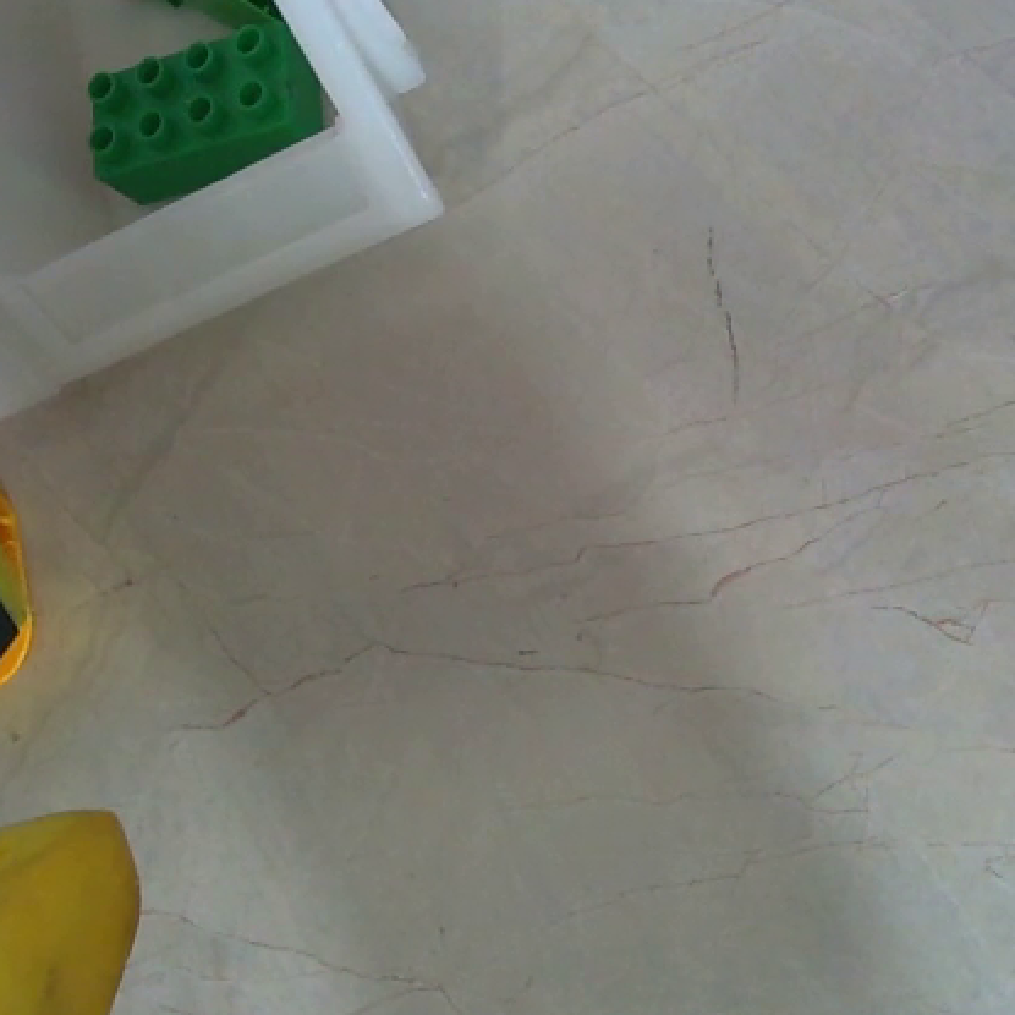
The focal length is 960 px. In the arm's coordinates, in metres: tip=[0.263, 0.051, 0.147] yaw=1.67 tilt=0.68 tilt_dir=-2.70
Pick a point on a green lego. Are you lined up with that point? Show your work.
Green lego: at (201, 108)
Spot straight below the gripper: (762, 747)
Gap right in the picture ≈ -0.142 m
Gap up in the picture ≈ 0.172 m
Picture right, in the arm's axes = (cos(yaw), sin(yaw)) = (cos(1.67), sin(1.67)) = (-0.099, 0.995)
Picture up, in the arm's axes = (-sin(yaw), cos(yaw)) = (-0.995, -0.099)
Move = gap right · picture right + gap up · picture up = -0.142 · (-0.099, 0.995) + 0.172 · (-0.995, -0.099) = (-0.157, -0.158) m
New position = tip + move = (0.263, 0.051) + (-0.157, -0.158) = (0.106, -0.107) m
Length of the move = √((-0.157)² + (-0.158)²) = 0.223 m
Lined up (within 0.02 m)? 0.223 ≥ 0.02, so no
